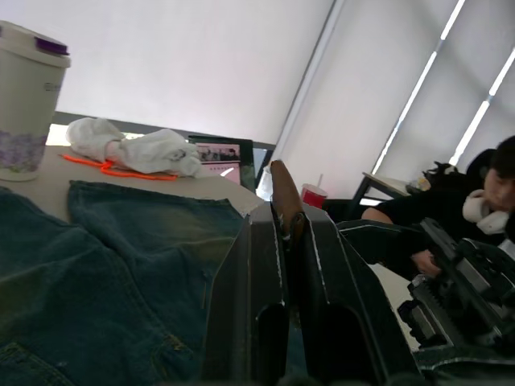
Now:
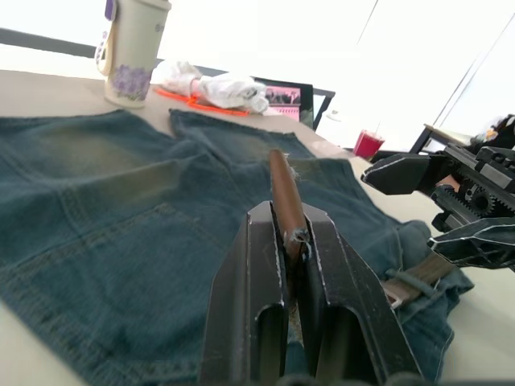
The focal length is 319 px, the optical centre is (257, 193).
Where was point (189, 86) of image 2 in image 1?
[103, 149]
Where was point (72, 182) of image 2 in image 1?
out of view
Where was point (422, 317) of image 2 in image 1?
out of view
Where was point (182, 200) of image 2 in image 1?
[47, 330]
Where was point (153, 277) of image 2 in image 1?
out of view
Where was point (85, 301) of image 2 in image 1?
out of view
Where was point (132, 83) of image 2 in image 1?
[15, 152]
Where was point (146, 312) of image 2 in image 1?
out of view
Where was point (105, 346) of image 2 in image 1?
out of view
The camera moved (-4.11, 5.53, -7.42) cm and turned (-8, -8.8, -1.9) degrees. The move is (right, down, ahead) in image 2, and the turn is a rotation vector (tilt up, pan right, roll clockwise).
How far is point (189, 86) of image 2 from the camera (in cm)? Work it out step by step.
Match in image 1: (103, 149)
Lens distortion: small
Without the rotation = (103, 149) rotated by (8, 8.8, 1.9) degrees = (158, 102)
Parallax in x = 158 − 189 = -31 px
Pixels from centre = 158 − 257 = -99 px
Depth = (focal length × move right − pixels from centre × move ahead) ÷ parallax = (319 × (-4.11) − (-99) × (-7.42)) ÷ (-31) = (-1311.09 − 734.58) ÷ (-31) = -2045.67 ÷ (-31) = 66.0 cm
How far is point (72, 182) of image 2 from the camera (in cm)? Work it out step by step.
Match in image 1: out of view, so can't triangulate
Depth ≈ 30.9 cm
